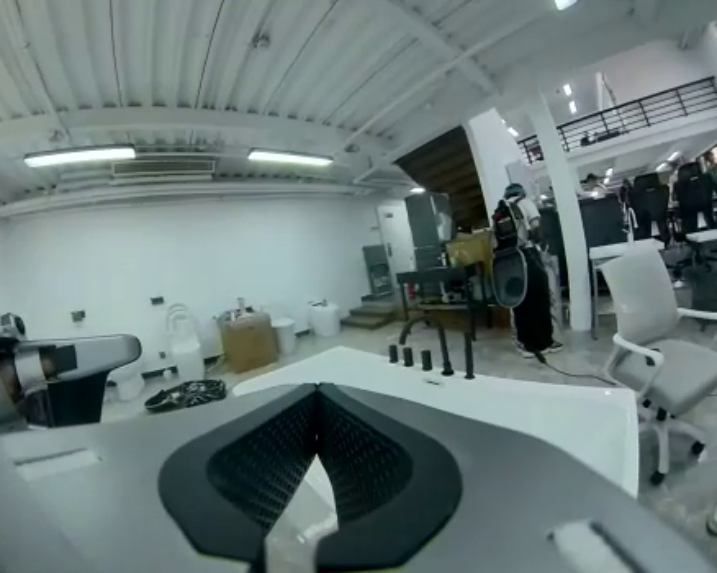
The camera depth at the tub seen at (518, 413) is 0.69m.
Along the camera's viewing axis, point (388, 187) is 4.78m out.
In this image, point (354, 275) is behind point (130, 213) by roughly 2.34m.
